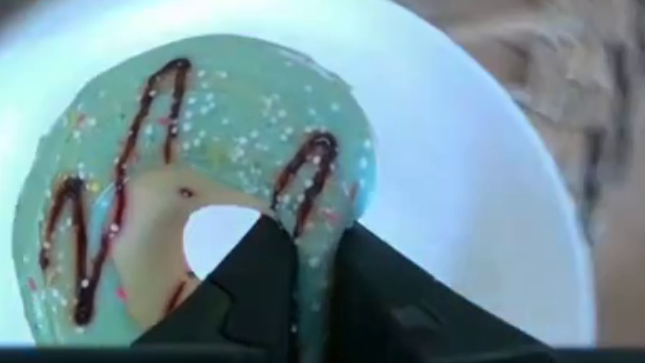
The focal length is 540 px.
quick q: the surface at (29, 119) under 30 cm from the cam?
yes
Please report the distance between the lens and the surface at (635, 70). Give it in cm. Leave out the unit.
15.1
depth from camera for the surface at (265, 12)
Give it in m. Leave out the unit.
0.136
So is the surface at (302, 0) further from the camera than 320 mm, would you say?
no
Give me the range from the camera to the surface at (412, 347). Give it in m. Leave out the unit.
0.065
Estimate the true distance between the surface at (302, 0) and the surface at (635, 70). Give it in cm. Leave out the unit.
9.1
